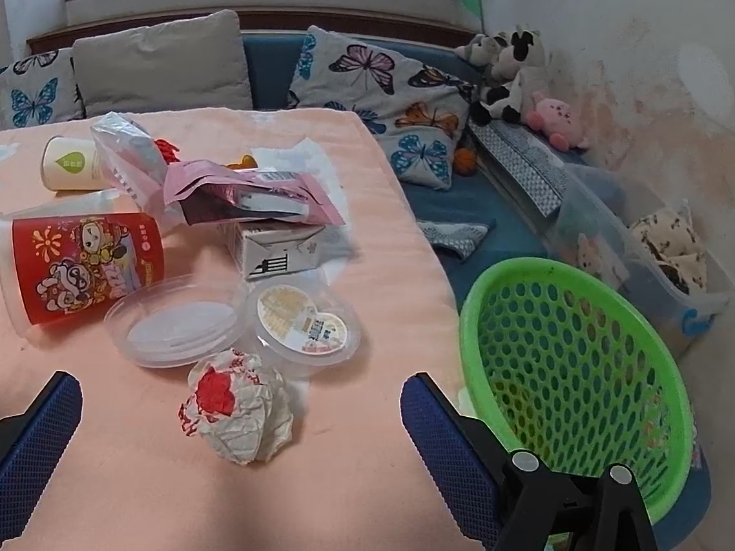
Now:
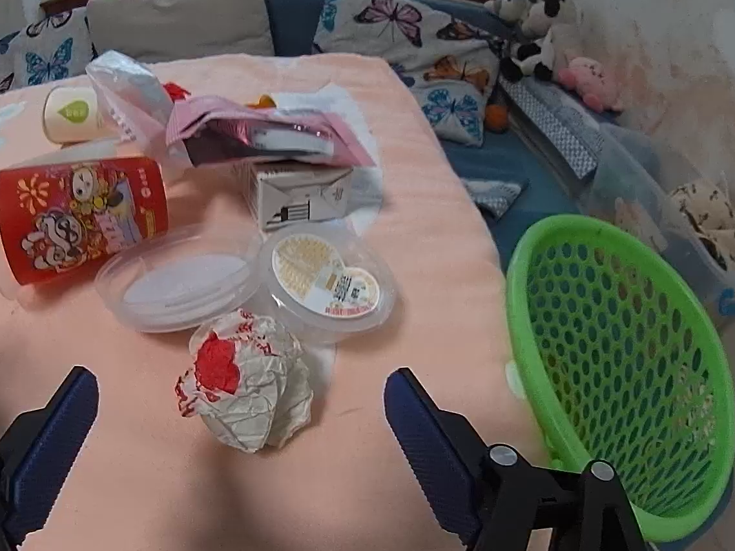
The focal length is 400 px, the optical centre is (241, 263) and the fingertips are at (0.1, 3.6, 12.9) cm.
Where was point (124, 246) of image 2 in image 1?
[126, 292]
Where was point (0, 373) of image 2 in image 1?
[13, 403]
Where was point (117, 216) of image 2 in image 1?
[120, 266]
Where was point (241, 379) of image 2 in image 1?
[235, 403]
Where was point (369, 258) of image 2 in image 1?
[338, 304]
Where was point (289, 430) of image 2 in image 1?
[274, 446]
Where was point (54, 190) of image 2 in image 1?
[66, 241]
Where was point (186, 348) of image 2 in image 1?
[185, 381]
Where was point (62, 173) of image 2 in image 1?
[73, 226]
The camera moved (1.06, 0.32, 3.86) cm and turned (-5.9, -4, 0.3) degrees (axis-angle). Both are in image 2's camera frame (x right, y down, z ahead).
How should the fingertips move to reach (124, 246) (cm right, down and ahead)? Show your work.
In image 1: (126, 292)
Lens distortion: small
Without the rotation = (126, 292) rotated by (5.9, 4, -0.3) degrees = (156, 251)
Parallax in x = 156 - 124 = 32 px
Pixels from centre = 156 - 241 = -85 px
Depth = (focal length * move right - pixels from centre * move ahead) / parallax = (400 * 1.06 - (-85) * 3.86) / 32 = (424 - (-328.1)) / 32 = 752.1 / 32 = 23.5 cm
Right of the camera: about -7.1 cm
Down from the camera: about -1.1 cm
From the fingertips = (right, down, depth) - fingertips = (-7.1, -1.1, 23.5) - (0.1, 3.6, 12.9) = (-7.2, -4.7, 10.6) cm
Would closing now pinch that exact spot? no
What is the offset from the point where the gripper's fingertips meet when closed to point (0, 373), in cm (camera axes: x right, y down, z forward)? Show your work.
In image 1: (13, 403)
Lens distortion: noticeable, but triangulation still works here
Without the rotation = (13, 403) rotated by (5.9, 4, -0.3) degrees = (55, 355)
Parallax in x = 55 - 0 = 55 px
Pixels from centre = 55 - 241 = -186 px
Depth = (focal length * move right - pixels from centre * move ahead) / parallax = (400 * 1.06 - (-186) * 3.86) / 55 = (424 - (-717.96)) / 55 = 1141.96 / 55 = 20.8 cm
Right of the camera: about -14.9 cm
Down from the camera: about 6.8 cm
From the fingertips = (right, down, depth) - fingertips = (-14.9, 6.8, 20.8) - (0.1, 3.6, 12.9) = (-15.0, 3.2, 7.9) cm
Would closing now pinch that exact spot? no
